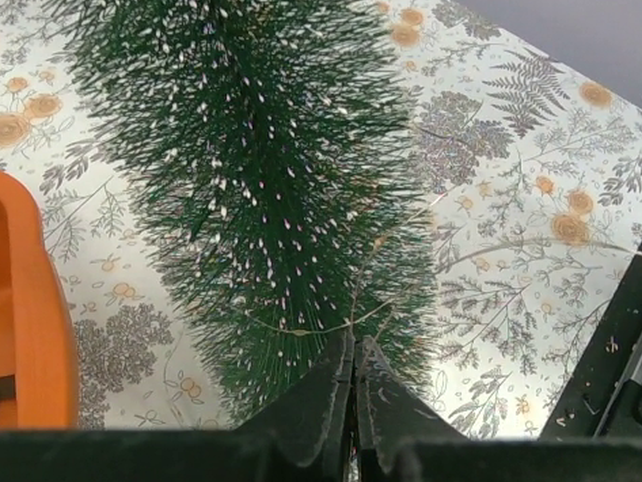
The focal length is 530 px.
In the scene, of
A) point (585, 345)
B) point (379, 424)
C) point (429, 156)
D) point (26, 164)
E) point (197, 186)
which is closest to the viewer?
point (379, 424)

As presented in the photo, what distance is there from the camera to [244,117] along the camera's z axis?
171 millimetres

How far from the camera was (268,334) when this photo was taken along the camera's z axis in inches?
8.02

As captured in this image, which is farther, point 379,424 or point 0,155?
point 0,155

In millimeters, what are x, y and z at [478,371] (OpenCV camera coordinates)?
(126, 104, 409)

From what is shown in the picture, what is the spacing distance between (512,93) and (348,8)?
48.9 cm

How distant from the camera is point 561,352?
42.5cm

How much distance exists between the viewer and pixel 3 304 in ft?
1.307

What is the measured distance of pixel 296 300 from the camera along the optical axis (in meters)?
0.198

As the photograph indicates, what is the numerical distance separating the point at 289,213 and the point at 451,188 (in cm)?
35.5

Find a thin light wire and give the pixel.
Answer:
(520,243)

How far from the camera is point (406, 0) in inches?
26.60

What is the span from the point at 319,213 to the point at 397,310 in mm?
53

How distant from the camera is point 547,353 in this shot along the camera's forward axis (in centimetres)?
42.3

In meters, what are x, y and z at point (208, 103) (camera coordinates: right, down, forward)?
(-0.034, -0.041, 0.166)

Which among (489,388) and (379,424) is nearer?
(379,424)

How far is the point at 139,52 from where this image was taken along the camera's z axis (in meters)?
0.156
